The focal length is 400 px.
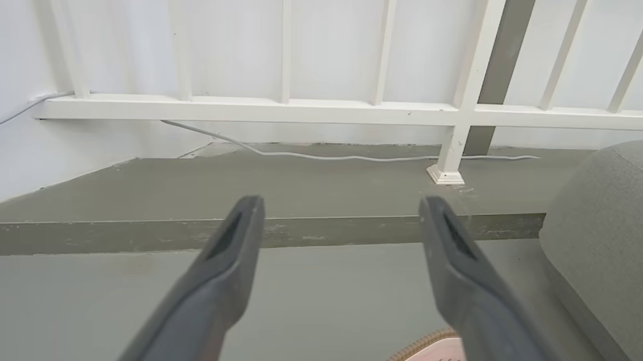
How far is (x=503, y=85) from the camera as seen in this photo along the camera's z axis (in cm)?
103.5

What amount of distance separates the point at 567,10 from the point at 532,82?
18.8 centimetres

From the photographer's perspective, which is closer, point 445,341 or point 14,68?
point 445,341

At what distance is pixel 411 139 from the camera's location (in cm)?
109.9

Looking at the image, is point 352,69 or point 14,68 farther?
point 352,69

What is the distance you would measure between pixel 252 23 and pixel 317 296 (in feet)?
2.112

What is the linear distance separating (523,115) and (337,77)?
0.458 meters

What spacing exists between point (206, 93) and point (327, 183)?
39.5cm

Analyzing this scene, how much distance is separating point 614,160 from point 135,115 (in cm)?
83.0

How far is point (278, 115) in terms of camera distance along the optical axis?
0.799 metres

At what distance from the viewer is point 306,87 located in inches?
40.68

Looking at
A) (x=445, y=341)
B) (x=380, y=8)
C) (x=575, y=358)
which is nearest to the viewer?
(x=445, y=341)

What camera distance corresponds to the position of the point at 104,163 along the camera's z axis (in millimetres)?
891

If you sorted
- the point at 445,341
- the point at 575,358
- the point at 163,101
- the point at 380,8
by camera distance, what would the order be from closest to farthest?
the point at 445,341 → the point at 575,358 → the point at 163,101 → the point at 380,8

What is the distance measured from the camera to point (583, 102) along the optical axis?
3.488ft

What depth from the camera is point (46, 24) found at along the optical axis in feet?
2.242

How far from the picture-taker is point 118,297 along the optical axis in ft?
2.242

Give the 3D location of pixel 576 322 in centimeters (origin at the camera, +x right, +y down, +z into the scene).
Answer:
(43.5, 24.3, 65.1)

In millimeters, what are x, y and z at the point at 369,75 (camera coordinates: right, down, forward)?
(127, -279, 1039)

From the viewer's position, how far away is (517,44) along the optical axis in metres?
0.980

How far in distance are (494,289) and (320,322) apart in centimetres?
63.0

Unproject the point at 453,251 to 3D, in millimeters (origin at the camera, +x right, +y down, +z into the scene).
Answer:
(30, 16, 89)

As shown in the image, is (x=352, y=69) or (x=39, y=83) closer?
(x=39, y=83)
